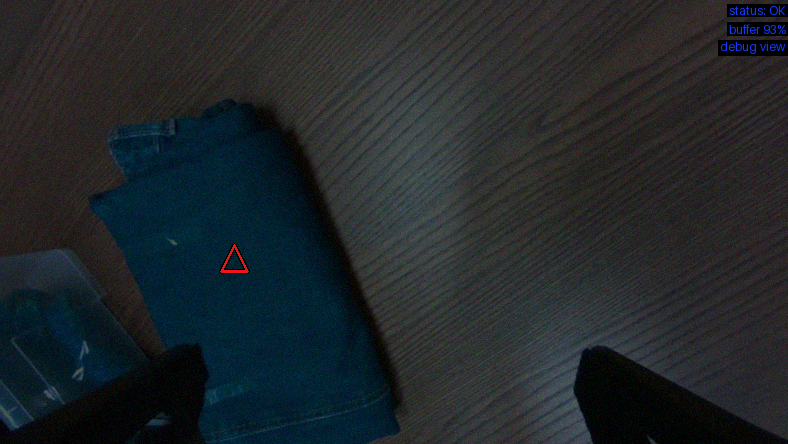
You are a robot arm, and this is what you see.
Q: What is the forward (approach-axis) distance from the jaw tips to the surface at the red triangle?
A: About 20.7 cm
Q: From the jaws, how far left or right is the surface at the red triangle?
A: 12.7 cm to the left
